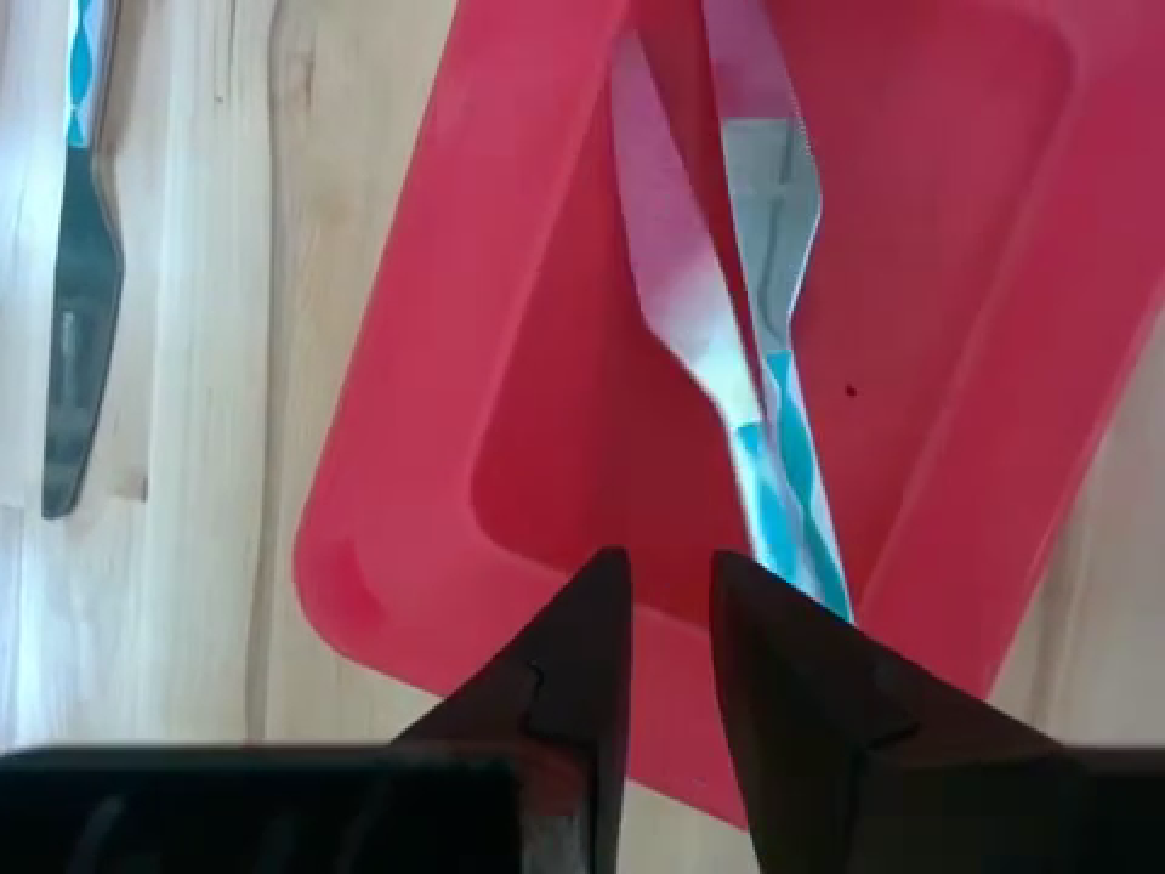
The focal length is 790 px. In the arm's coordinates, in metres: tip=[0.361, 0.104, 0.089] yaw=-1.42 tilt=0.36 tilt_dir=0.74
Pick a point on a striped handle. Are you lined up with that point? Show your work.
Striped handle: at (83, 105)
Where the gripper would land: (716, 501)
Gap right in the image ≈ -0.176 m
Gap up in the image ≈ 0.111 m
Image right, in the arm's axes = (cos(yaw), sin(yaw)) = (cos(-1.42), sin(-1.42)) = (0.150, -0.989)
Image up, in the arm's axes = (-sin(yaw), cos(yaw)) = (0.989, 0.150)
Move = gap right × image right + gap up × image up = -0.176 × (0.150, -0.989) + 0.111 × (0.989, 0.150) = (0.083, 0.191) m
Target = tip + move = (0.361, 0.104) + (0.083, 0.191) = (0.444, 0.295) m
Length of the move = √(0.083² + 0.191²) = 0.208 m
Lined up (within 0.02 m)? 0.208 ≥ 0.02, so no
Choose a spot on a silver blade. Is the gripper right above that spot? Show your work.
Silver blade: at (88, 275)
Where the gripper would land: (716, 501)
Gap right in the image ≈ -0.180 m
Gap up in the image ≈ 0.064 m
Image right, in the arm's axes = (cos(yaw), sin(yaw)) = (cos(-1.42), sin(-1.42)) = (0.150, -0.989)
Image up, in the arm's axes = (-sin(yaw), cos(yaw)) = (0.989, 0.150)
Move = gap right × image right + gap up × image up = -0.180 × (0.150, -0.989) + 0.064 × (0.989, 0.150) = (0.036, 0.188) m
Target = tip + move = (0.361, 0.104) + (0.036, 0.188) = (0.397, 0.292) m
Length of the move = √(0.036² + 0.188²) = 0.191 m
Lined up (within 0.02 m)? 0.191 ≥ 0.02, so no
